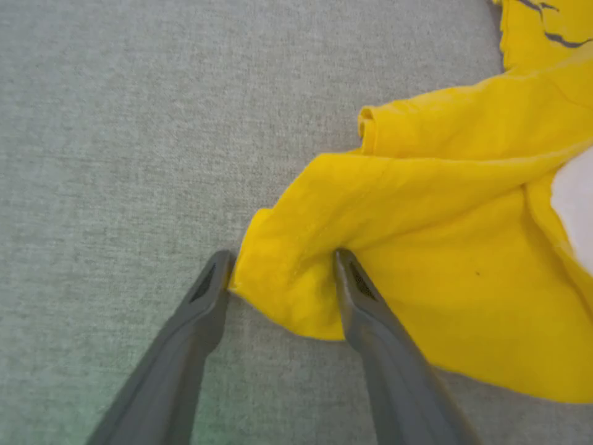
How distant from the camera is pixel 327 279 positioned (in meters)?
0.097

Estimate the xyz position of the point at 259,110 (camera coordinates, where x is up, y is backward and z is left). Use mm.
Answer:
(43, -116, 14)

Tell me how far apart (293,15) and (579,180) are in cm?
13.4

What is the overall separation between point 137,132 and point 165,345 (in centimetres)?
7.7

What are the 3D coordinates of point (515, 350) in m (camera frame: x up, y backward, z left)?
(-0.039, -0.094, -0.067)

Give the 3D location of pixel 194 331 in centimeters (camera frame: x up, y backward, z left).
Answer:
(-2.6, -7.2, 2.4)

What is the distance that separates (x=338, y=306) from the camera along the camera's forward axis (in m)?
0.096

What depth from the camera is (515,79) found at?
0.114m

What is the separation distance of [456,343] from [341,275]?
4.3cm

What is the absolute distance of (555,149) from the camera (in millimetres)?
109

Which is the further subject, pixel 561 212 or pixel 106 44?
pixel 106 44

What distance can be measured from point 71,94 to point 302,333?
0.119 metres

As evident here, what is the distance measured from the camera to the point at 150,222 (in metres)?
0.098

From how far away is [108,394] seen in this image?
8.4cm

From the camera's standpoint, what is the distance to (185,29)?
128mm

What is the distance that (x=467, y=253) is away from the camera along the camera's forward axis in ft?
0.339

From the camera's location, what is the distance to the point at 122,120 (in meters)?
0.108

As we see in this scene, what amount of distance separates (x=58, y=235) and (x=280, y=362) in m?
0.079

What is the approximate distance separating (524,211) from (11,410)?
16.8 cm

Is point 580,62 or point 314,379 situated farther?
point 580,62
